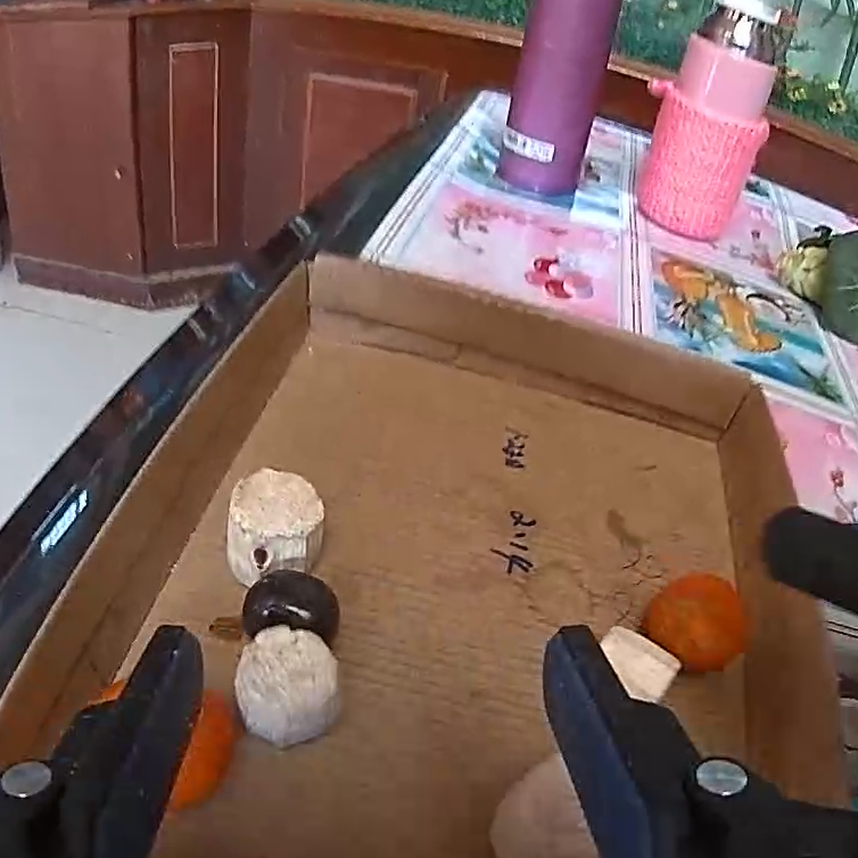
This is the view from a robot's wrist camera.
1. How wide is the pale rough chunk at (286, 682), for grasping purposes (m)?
About 0.025 m.
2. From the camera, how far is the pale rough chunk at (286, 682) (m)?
That's 0.159 m.
